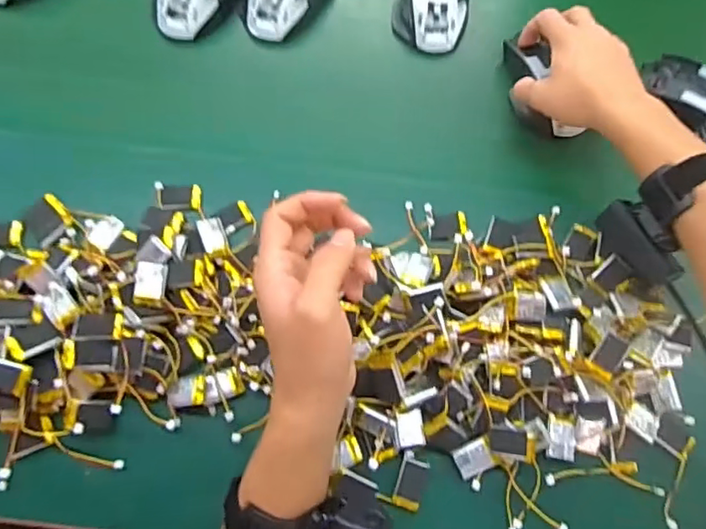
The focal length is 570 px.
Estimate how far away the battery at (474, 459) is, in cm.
41.3
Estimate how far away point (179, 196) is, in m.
0.480
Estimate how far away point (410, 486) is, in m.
0.407
